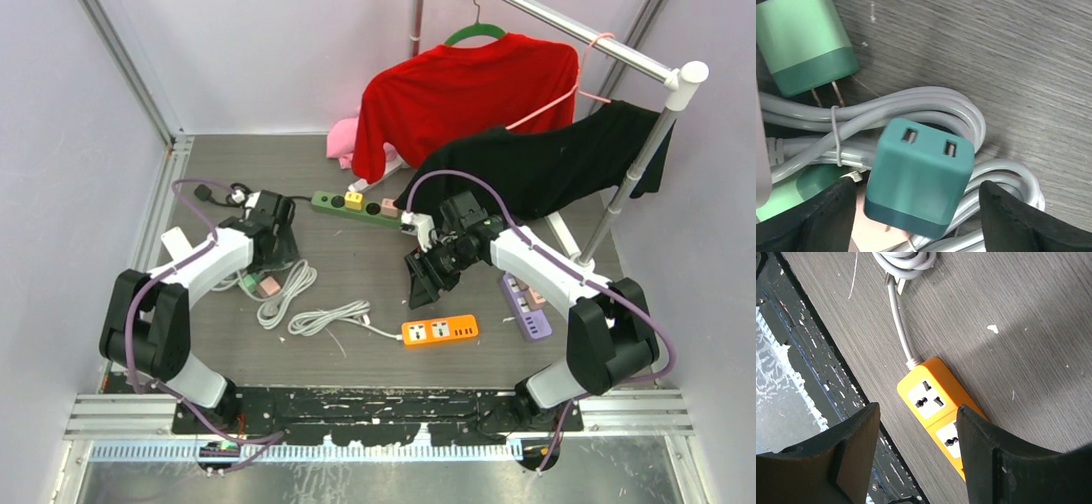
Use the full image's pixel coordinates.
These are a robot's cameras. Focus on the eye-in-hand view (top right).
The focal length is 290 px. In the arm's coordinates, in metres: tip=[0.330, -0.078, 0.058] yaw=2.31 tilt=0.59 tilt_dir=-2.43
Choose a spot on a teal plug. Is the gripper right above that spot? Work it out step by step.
Teal plug: at (918, 176)
Where the gripper would land: (916, 185)
Gap right in the picture ~ 0.001 m
Gap up in the picture ~ 0.013 m
Picture right, in the arm's axes = (cos(yaw), sin(yaw)) = (cos(2.31), sin(2.31)) = (-0.674, 0.739)
Picture up, in the arm's axes = (-sin(yaw), cos(yaw)) = (-0.739, -0.674)
Move = gap right * picture right + gap up * picture up = 0.001 * (-0.674, 0.739) + 0.013 * (-0.739, -0.674) = (-0.010, -0.008) m
Goal = tip + move = (0.330, -0.078) + (-0.010, -0.008) = (0.320, -0.086) m
Distance to move = sqrt((-0.010)**2 + (-0.008)**2) = 0.013 m
Lined up (within 0.02 m)? 0.013 < 0.02, so yes
